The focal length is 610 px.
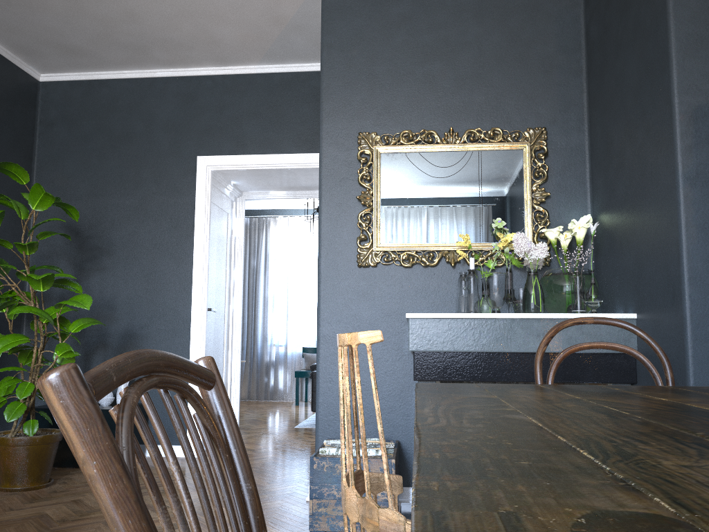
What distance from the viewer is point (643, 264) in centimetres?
257

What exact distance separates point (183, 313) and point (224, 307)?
0.72 meters

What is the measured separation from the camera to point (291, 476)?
3865 mm

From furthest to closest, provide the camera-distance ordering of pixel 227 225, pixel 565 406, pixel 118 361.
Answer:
1. pixel 227 225
2. pixel 565 406
3. pixel 118 361

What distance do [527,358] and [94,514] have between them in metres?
2.19

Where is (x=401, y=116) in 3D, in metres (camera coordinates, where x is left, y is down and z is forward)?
(-0.27, -0.91, 3.50)

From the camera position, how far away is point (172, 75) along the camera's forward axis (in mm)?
4890

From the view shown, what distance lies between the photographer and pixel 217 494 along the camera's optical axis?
617mm

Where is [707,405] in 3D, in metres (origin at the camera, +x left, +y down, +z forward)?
(-0.61, 0.23, 1.07)

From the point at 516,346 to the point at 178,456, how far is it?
289cm

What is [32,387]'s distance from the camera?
3.50 meters

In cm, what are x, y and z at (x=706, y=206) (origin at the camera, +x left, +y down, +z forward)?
(-127, -25, 221)

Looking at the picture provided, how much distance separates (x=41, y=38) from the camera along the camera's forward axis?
4.41 m

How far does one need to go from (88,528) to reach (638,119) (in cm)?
301

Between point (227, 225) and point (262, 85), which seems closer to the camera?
point (262, 85)

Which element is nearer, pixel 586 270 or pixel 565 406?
pixel 565 406

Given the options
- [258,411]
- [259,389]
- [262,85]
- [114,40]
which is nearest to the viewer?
[114,40]

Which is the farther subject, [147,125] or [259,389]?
[259,389]

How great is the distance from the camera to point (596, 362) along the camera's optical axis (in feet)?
8.78

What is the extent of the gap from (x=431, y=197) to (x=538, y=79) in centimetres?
90

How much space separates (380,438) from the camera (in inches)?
40.6

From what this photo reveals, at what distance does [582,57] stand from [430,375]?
6.67ft

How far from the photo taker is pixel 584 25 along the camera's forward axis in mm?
3450
